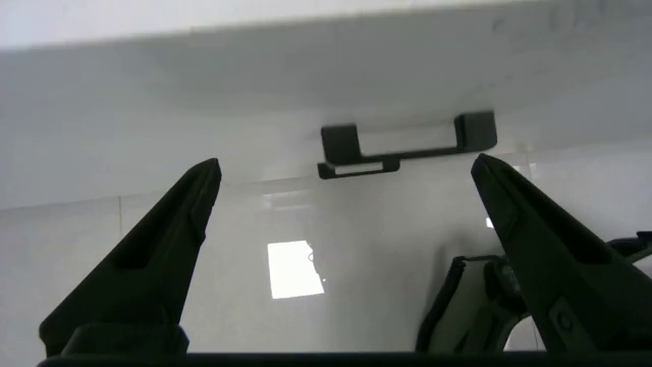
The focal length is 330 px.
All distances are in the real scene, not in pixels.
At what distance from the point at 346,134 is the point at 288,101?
0.05 meters

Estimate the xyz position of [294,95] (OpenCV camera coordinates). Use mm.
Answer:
(-14, -43, 149)

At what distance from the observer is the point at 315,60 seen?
0.409 feet

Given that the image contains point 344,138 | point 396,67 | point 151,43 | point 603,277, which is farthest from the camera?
point 344,138

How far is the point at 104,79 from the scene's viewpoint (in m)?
0.12

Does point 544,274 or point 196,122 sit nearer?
point 544,274

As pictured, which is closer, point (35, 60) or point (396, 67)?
point (35, 60)

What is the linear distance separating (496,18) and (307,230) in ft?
1.78

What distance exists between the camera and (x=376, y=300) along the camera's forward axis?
2.148ft

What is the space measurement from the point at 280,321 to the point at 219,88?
0.58 meters

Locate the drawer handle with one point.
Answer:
(408, 151)

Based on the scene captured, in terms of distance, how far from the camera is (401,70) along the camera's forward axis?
137 mm

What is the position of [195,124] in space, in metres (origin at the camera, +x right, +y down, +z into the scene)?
(-0.067, -0.034, 0.171)

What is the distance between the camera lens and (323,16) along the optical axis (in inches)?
3.98

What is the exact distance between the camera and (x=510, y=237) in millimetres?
106

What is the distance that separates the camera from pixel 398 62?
131 mm

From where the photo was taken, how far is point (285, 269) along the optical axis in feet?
2.09

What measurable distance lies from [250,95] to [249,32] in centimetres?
4.3
